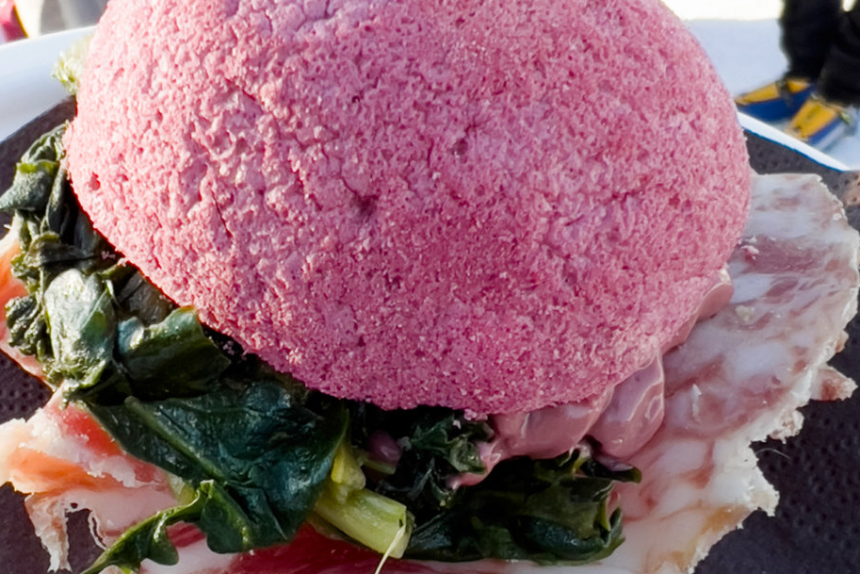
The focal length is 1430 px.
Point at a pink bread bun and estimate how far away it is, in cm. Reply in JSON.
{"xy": [412, 148], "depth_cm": 18.9}
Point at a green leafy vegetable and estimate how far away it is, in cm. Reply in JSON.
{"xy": [267, 421], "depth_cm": 21.7}
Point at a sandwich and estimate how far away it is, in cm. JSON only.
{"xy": [398, 284], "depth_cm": 19.5}
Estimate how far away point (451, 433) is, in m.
0.212
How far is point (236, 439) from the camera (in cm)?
21.6
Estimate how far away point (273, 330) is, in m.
0.204
